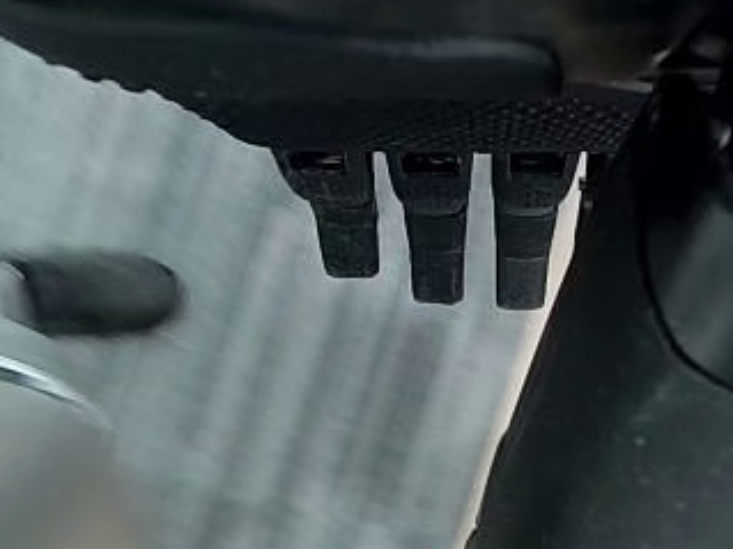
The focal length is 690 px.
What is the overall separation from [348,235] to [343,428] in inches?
19.69

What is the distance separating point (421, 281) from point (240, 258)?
0.440 m

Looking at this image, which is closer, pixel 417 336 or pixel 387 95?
pixel 387 95

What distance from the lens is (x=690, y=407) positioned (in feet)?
0.173

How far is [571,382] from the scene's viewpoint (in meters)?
0.061

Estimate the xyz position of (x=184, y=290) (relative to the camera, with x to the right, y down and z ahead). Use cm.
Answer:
(-14.5, 1.3, 61.5)

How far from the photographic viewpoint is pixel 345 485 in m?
0.665

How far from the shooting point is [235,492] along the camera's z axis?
64.0 centimetres

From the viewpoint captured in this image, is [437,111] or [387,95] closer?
[387,95]

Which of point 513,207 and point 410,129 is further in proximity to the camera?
point 513,207

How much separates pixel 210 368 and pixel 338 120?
0.553 meters

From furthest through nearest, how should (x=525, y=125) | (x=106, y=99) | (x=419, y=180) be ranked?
(x=106, y=99) > (x=419, y=180) > (x=525, y=125)

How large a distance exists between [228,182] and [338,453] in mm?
262

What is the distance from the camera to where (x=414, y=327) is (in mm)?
669

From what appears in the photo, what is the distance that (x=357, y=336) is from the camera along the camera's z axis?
0.655 meters

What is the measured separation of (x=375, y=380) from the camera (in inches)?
26.12

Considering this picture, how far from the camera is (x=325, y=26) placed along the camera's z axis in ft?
0.185

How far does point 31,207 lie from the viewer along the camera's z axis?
584mm

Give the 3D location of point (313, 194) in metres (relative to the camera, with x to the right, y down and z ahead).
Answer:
(-0.010, -0.017, 0.152)

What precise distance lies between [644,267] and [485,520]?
36 millimetres

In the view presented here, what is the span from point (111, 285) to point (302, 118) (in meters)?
0.498

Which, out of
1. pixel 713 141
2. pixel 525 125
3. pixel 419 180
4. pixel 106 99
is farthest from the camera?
pixel 106 99

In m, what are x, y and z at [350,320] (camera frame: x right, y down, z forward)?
(-0.013, 0.042, 0.652)
